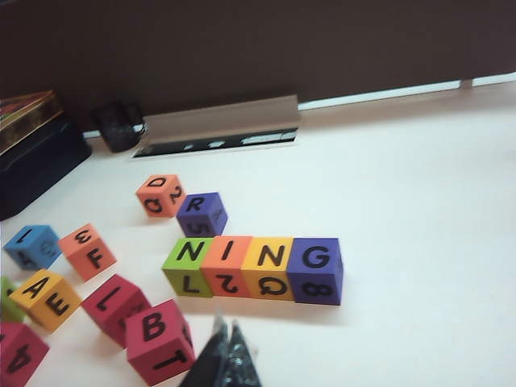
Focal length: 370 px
Operator: What's the minimum gripper opening that fits around the blue block at <31, 246>?
Robot: The blue block at <31, 246> has a width of 7.2cm.
Operator: Width of the orange block at <160, 194> please.
Robot: Width-wise, the orange block at <160, 194> comes in at 7.2cm.
Operator: the orange block at <160, 194> vs the white table at <419, 202>, which is further away
Robot: Between the orange block at <160, 194> and the white table at <419, 202>, the one lying at greater depth is the orange block.
